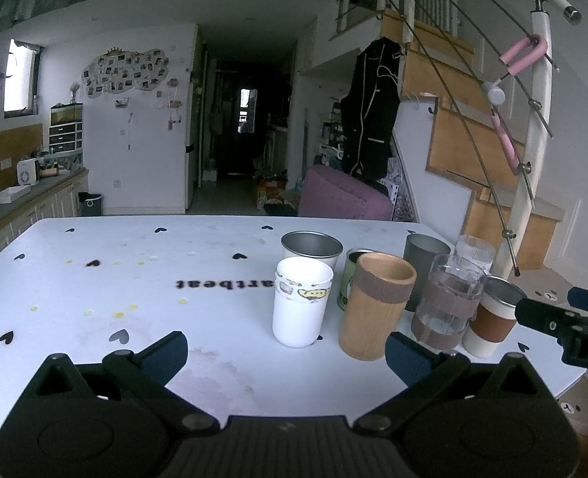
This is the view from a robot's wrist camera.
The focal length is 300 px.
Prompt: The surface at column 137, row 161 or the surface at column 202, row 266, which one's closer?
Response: the surface at column 202, row 266

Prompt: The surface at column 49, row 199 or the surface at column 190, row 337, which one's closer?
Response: the surface at column 190, row 337

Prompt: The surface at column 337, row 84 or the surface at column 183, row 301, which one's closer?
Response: the surface at column 183, row 301

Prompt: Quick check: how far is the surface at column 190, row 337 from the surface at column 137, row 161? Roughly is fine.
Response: 279 centimetres

